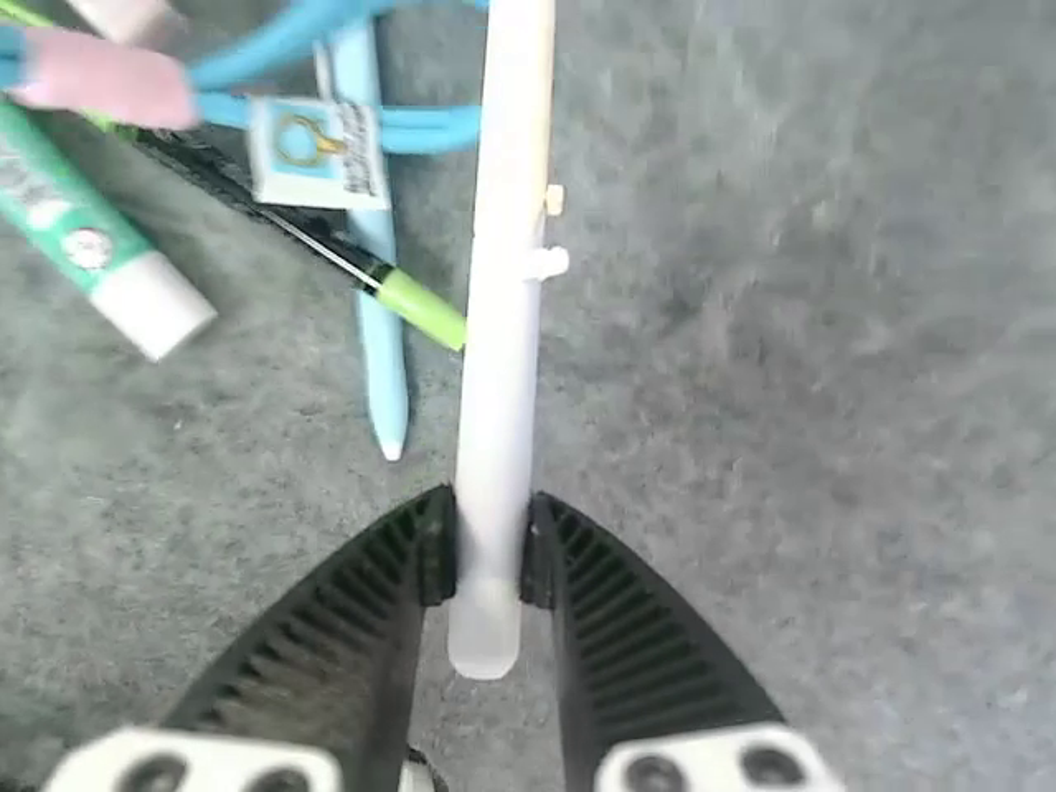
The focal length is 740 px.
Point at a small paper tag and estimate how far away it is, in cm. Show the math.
Position in the image: (314, 149)
Edge pixels: (249, 153), (380, 153)
Size in the image = 380 - 249 = 131 px
Real size ≈ 3.1 cm
Distance = focal length * real size / size in the image = 740 * 3.1 / 131 = 17.5 cm
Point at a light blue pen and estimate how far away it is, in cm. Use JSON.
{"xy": [347, 61], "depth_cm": 18.8}
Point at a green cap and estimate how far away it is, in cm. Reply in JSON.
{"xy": [401, 292], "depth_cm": 18.7}
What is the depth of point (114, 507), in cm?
21.3
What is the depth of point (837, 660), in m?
0.245
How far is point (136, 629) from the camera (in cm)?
22.1
